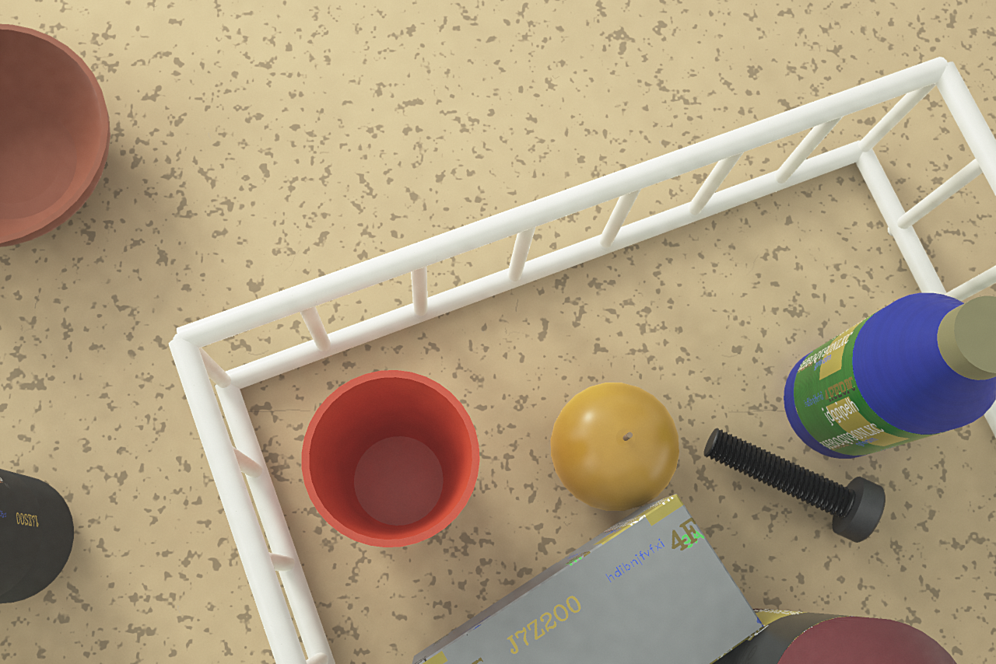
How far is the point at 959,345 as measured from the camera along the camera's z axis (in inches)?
14.78

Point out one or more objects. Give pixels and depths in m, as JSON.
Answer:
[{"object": "bottle", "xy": [896, 376], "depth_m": 0.408}, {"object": "cup", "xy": [390, 459], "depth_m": 0.494}]

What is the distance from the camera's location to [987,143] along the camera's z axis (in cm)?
44.7

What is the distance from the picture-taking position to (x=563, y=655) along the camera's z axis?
0.410m

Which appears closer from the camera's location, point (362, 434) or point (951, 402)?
point (951, 402)

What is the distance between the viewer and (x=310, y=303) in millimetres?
412

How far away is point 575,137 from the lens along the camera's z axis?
1.792 ft

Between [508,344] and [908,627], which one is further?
[508,344]

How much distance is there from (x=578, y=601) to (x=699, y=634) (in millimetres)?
52

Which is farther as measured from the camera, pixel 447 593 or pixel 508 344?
pixel 508 344

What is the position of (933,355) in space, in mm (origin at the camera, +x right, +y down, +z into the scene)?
(171, 9, 394)

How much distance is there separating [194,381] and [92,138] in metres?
0.187

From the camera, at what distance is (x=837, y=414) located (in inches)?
18.11

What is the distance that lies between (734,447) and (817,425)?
0.135 ft

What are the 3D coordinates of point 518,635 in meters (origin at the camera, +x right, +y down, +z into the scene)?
(0.008, 0.124, 0.411)

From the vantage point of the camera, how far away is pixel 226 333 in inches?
16.01

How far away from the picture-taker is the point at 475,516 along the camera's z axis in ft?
1.620

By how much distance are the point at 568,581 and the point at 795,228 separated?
0.791 feet
